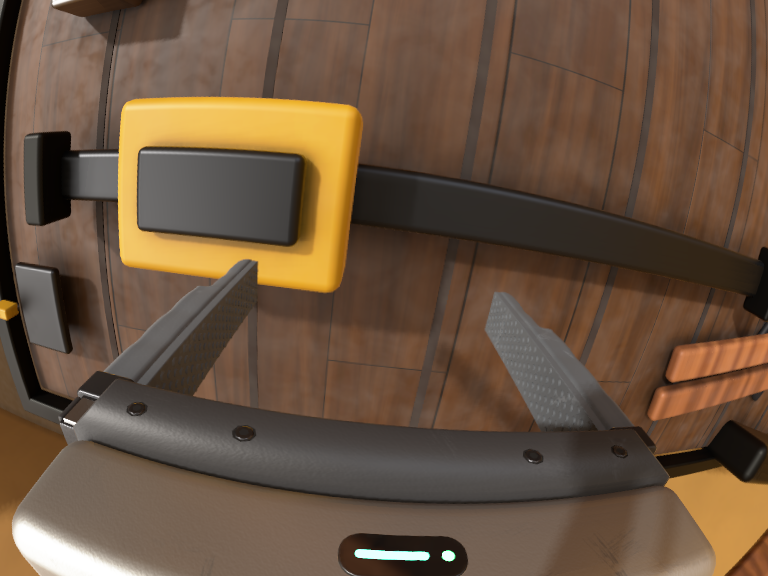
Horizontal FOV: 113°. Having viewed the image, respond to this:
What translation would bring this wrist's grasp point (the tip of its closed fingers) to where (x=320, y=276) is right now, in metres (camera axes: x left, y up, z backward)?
(0.038, 0.012, -0.052)

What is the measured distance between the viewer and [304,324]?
38.9 centimetres

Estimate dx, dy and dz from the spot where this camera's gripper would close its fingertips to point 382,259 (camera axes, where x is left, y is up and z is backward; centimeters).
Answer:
(-0.3, 3.2, -15.9)

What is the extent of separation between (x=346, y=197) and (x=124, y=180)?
0.166 metres

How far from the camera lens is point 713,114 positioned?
31.0cm

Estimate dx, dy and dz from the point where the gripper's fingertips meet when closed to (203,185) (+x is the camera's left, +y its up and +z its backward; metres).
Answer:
(0.110, 0.070, -0.013)

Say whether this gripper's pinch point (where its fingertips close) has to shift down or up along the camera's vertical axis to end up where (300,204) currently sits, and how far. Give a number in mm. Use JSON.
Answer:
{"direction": "up", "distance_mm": 57}

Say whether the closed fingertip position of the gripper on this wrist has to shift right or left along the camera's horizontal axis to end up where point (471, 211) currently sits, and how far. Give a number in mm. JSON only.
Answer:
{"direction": "right", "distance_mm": 75}

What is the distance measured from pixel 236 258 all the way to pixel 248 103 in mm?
105

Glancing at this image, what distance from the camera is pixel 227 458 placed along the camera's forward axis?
6.0 cm

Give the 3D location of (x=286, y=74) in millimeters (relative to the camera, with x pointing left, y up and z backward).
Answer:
(87, 191, -303)

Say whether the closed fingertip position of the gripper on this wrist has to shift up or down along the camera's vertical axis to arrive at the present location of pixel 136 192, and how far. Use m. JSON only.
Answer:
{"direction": "up", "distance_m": 0.073}

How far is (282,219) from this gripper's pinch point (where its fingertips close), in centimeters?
7.8

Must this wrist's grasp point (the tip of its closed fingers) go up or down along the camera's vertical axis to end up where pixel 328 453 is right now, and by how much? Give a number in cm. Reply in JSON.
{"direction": "down", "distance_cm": 2.6}

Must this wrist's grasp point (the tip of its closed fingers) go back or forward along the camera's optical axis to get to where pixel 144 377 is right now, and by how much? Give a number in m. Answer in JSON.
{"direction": "back", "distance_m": 0.117}

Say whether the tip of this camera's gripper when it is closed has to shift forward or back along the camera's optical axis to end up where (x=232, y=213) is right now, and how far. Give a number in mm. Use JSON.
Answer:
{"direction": "forward", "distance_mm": 21}

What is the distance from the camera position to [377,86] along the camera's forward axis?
31.0cm

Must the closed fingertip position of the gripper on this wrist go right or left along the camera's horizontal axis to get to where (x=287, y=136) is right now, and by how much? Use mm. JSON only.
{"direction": "left", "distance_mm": 56}

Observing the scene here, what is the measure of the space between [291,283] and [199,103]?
0.140m

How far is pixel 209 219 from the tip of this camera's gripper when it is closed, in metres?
0.120
